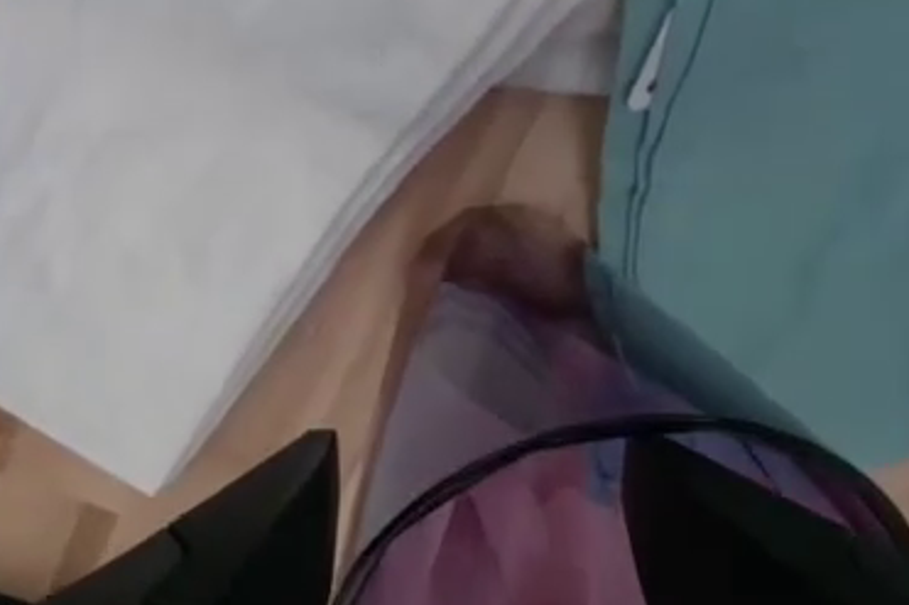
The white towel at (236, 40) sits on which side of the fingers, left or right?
left
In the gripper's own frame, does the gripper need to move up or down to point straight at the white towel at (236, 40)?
up
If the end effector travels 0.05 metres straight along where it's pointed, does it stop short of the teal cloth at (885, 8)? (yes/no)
yes
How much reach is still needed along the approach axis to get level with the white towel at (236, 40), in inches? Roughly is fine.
roughly 5 inches
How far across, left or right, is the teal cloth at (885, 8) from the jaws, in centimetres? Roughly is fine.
10 centimetres to the right
